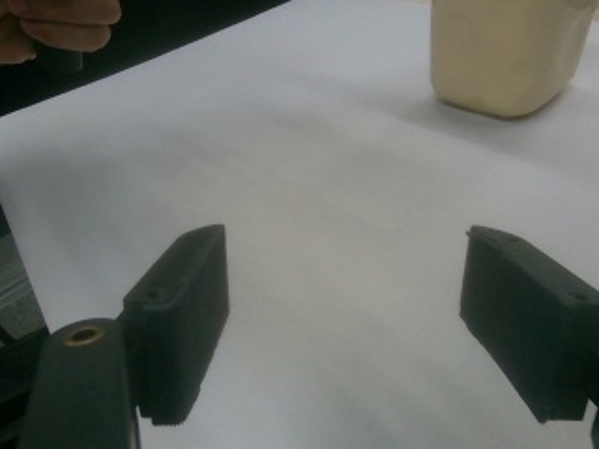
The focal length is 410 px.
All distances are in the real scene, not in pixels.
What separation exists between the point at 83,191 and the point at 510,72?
30.8 centimetres

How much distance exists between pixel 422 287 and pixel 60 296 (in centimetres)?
19.4

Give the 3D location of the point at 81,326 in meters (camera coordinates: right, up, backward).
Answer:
(-0.037, -0.017, -0.069)

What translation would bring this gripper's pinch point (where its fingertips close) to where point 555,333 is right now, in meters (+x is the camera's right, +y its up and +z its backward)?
(0.033, -0.012, 0.044)

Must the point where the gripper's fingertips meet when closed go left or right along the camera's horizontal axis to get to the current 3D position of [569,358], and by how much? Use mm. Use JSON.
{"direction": "right", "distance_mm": 35}

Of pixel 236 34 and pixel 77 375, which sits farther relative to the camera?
pixel 236 34

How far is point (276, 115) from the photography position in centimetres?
34.4

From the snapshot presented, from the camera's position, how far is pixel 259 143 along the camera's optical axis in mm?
316

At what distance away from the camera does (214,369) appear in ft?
0.58

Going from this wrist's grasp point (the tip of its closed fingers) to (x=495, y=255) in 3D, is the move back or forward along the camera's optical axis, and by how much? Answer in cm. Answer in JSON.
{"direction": "back", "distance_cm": 2.6}

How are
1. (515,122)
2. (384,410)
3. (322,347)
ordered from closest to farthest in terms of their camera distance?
1. (384,410)
2. (322,347)
3. (515,122)

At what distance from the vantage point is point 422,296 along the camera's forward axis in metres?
0.19

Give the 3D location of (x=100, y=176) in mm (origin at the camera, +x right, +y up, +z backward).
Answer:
(-154, 37, -318)

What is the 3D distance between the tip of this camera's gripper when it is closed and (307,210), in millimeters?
135

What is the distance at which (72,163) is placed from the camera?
341 millimetres

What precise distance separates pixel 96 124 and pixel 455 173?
330 mm

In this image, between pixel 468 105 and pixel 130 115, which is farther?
pixel 130 115

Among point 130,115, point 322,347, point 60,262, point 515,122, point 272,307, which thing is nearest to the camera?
point 322,347

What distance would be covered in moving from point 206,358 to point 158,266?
0.02 meters

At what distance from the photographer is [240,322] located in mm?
194

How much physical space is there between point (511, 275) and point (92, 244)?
248 mm

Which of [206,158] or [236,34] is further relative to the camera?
[236,34]

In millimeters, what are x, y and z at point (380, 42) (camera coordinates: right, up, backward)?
(86, 193, -428)

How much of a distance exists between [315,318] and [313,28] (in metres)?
0.42

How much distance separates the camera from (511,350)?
8.2cm

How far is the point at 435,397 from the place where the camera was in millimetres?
152

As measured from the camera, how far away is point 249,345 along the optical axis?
18.4 centimetres
